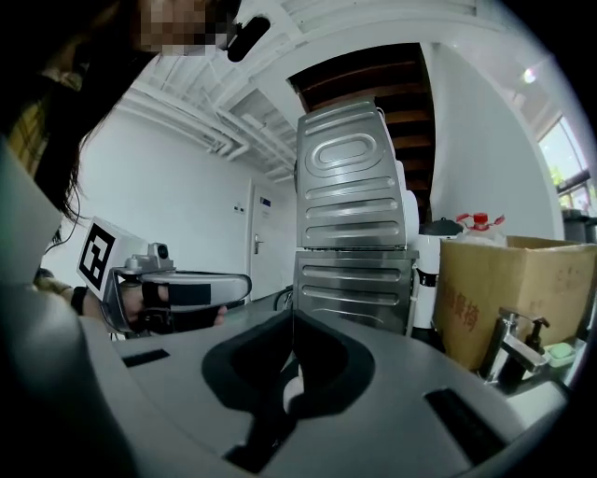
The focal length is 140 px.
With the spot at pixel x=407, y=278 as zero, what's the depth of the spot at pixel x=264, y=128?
Looks like 3.1ft.

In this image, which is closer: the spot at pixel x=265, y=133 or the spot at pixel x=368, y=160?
The spot at pixel x=368, y=160 is closest.

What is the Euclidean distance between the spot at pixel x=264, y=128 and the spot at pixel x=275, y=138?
Roughly 0.7ft in a straight line.

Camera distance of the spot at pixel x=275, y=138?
5.1ft or so.

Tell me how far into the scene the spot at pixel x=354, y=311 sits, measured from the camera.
Looks like 1.7ft.

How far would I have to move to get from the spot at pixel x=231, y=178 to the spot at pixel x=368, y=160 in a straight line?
Approximately 6.3ft.

